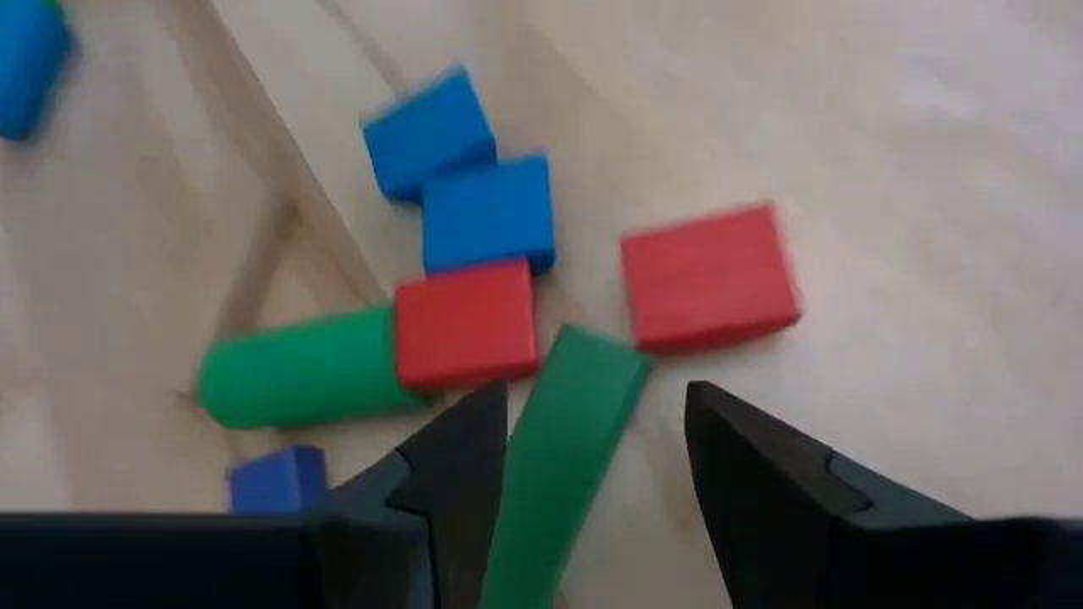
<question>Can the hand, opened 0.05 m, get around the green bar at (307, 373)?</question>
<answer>Yes.</answer>
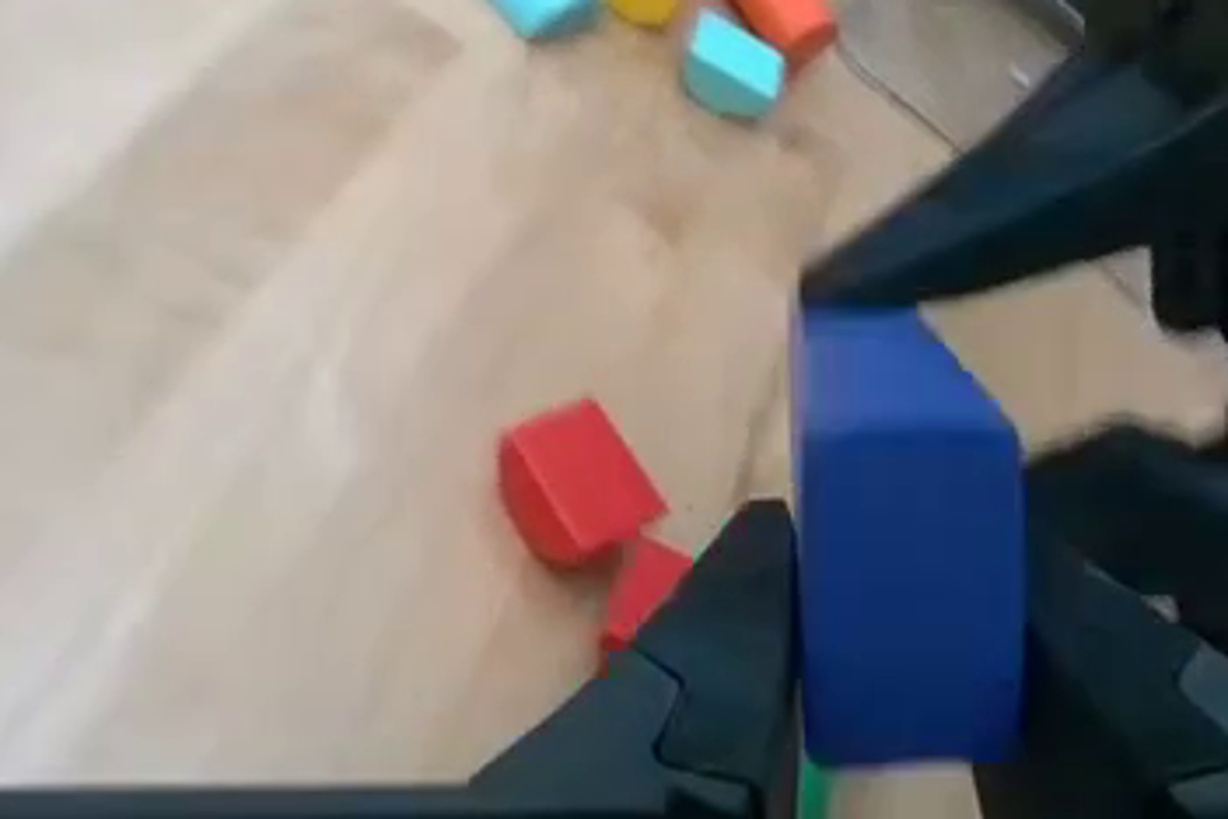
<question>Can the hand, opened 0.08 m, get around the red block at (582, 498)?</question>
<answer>Yes.</answer>
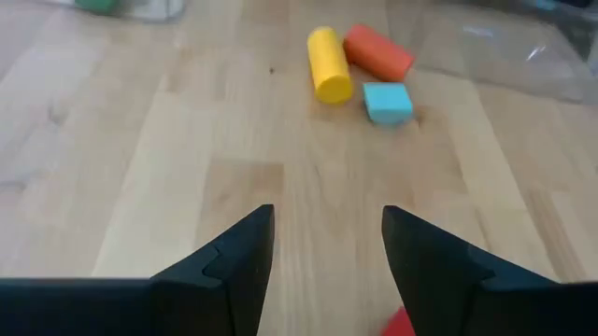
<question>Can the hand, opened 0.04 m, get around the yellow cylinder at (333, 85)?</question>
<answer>Yes.</answer>
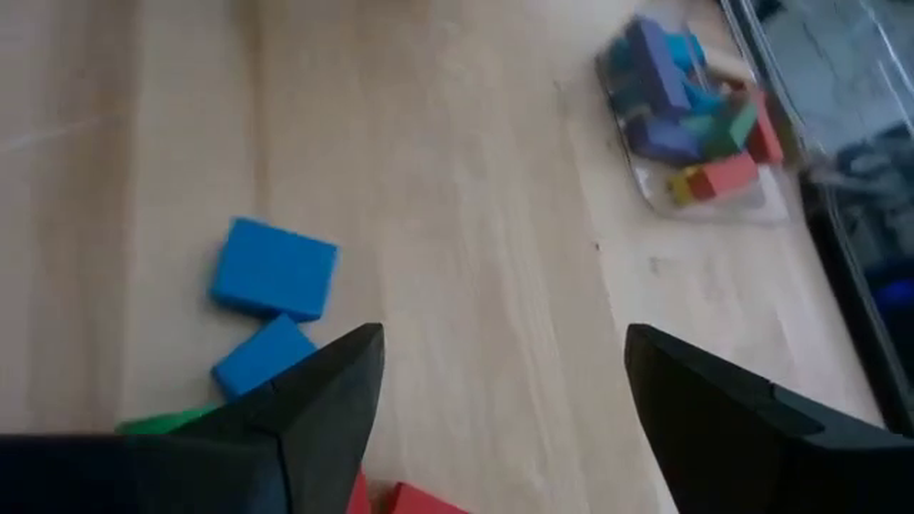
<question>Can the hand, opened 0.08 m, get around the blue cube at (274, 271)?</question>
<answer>Yes.</answer>
